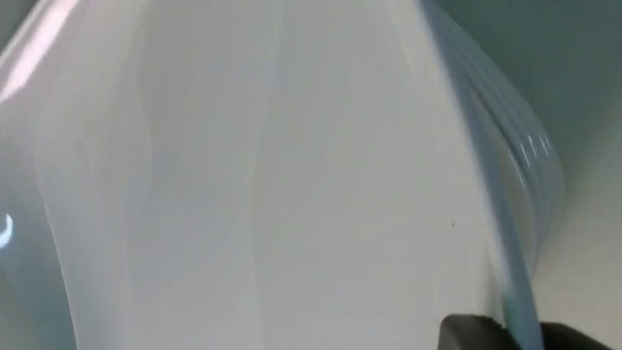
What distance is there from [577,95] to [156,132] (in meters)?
0.171

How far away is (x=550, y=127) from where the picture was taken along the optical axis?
28.1cm

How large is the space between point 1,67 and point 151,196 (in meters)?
0.111

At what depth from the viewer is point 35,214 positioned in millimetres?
359

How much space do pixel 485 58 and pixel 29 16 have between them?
21.5 cm

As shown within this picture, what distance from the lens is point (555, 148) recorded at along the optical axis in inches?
11.06

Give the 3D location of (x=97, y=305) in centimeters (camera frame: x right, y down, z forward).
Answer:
(-10.1, 6.2, 33.7)

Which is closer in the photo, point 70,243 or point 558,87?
point 558,87

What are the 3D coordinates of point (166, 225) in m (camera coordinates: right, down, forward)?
(-0.064, 0.022, 0.319)

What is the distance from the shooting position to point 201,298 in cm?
31.0

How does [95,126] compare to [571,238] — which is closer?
[571,238]

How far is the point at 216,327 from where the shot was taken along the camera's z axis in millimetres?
306

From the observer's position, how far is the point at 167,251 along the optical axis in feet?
1.047

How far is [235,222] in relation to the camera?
0.302m

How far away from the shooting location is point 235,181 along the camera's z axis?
0.301 meters

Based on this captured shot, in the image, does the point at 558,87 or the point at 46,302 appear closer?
the point at 558,87

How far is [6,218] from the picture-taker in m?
0.365

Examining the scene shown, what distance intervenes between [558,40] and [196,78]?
5.56 inches

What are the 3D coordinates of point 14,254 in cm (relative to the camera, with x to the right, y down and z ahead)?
(-15.3, 4.1, 36.3)

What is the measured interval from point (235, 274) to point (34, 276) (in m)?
0.122

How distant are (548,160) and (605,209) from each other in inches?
1.02
